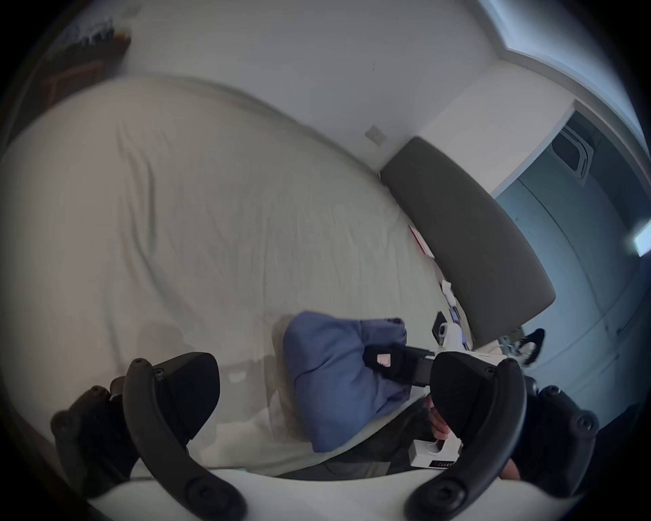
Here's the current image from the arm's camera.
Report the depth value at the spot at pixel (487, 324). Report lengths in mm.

695

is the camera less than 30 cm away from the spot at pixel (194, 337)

yes

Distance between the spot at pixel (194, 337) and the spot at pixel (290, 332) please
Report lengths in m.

0.104

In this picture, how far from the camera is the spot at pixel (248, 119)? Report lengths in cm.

61.8

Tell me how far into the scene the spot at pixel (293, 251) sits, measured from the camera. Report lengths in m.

0.331

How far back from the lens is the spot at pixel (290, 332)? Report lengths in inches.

8.0

